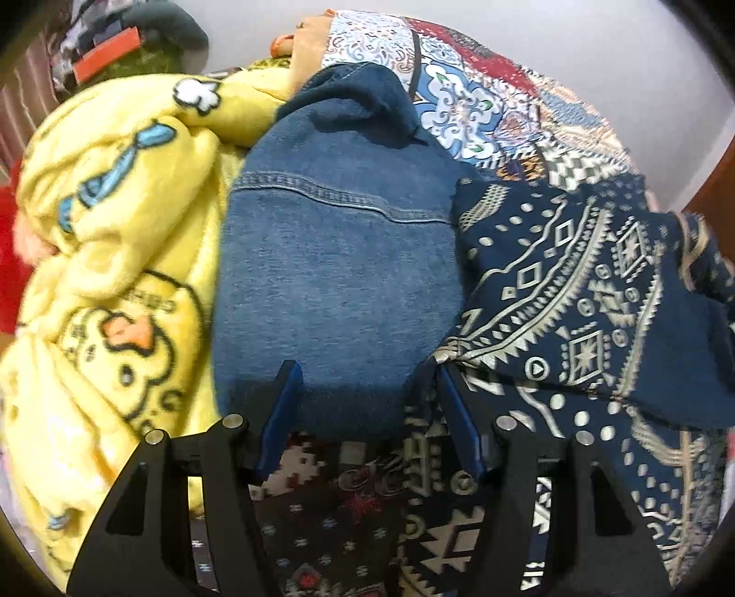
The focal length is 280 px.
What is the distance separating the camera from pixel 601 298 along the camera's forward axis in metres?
0.123

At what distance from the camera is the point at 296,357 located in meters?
0.120

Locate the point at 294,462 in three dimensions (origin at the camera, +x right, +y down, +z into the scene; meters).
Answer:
(-0.039, 0.087, 0.127)

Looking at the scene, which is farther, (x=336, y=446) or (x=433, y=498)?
(x=336, y=446)

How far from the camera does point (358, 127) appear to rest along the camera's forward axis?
186mm

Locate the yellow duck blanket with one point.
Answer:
[115,257]

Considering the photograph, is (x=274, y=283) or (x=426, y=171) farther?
(x=426, y=171)

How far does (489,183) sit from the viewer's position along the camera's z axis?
0.196 meters

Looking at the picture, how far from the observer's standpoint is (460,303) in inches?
6.09

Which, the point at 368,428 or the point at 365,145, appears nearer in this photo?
the point at 368,428

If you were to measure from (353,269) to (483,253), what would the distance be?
7.3 centimetres

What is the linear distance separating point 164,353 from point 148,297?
0.098 ft

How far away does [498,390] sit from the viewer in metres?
0.112

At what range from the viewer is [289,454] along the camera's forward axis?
129mm

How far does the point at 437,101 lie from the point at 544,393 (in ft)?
0.923

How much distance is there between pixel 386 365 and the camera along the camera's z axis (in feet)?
0.426

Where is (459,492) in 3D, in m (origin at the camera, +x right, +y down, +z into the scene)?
(0.037, 0.080, 0.091)

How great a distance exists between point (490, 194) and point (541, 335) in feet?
0.390
